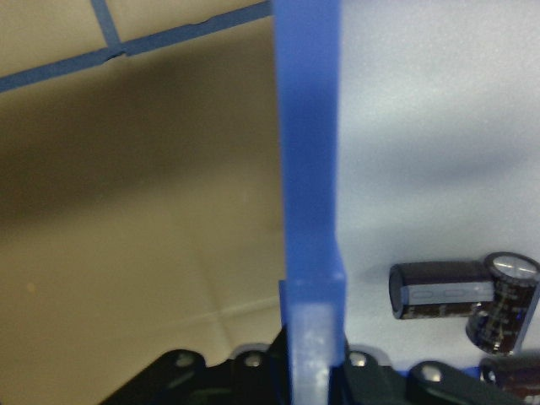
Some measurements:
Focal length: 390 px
If I'm looking through this camera, how far away is pixel (486, 289)? Tell me briefly.
Looks like 8.1 inches.
If I'm looking through this camera, how far away is pixel (72, 332)? Tell me briefly.
Looks like 14.2 inches.
If I'm looking through this camera, how far away is pixel (132, 56)? Tell me briefly.
Looks like 11.1 inches.
If I'm looking through this camera, how far away is pixel (191, 322)? Tell me briefly.
Looks like 14.3 inches.
If I'm looking through this camera, how far away is pixel (126, 319)? Tell me briefly.
Looks like 14.1 inches.
